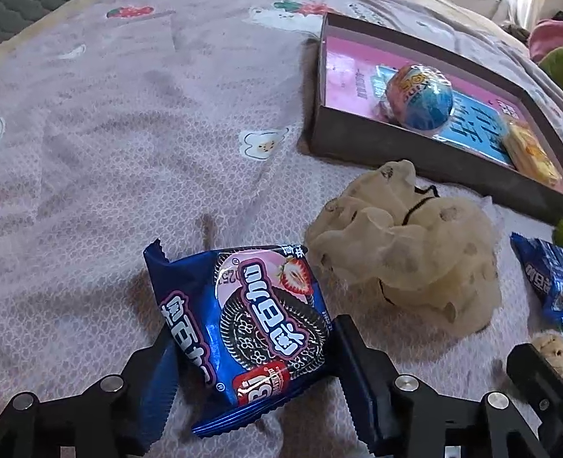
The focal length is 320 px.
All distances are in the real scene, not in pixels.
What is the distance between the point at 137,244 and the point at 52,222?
5.3 centimetres

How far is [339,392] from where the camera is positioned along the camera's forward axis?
4.50 inches

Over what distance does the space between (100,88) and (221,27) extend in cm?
17.2

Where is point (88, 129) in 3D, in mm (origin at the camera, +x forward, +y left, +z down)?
(178, 127, -67)

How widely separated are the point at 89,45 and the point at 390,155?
0.323 meters

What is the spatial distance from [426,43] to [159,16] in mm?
339

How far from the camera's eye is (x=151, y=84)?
21.8 cm

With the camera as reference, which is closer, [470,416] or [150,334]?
[470,416]

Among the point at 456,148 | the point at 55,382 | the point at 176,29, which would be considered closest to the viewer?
the point at 55,382

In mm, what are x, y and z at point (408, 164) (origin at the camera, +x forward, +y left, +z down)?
(142, -61, -31)

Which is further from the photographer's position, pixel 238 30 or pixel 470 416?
pixel 238 30

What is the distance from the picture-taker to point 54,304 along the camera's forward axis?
111mm

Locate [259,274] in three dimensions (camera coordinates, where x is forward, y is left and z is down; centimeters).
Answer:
(10.8, 0.7, 1.6)

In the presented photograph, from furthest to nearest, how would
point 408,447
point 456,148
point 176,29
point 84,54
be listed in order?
point 176,29 > point 84,54 > point 456,148 > point 408,447

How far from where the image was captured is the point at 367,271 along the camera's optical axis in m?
0.111

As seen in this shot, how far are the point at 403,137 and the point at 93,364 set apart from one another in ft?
0.686

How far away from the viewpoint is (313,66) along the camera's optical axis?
274 mm

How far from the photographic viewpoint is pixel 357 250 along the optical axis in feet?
0.379

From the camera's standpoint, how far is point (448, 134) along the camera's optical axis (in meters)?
0.248

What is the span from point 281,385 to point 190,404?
37mm

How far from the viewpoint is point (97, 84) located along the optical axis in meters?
0.212

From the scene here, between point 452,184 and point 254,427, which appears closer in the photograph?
point 254,427

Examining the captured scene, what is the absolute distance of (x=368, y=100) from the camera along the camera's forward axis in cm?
25.3
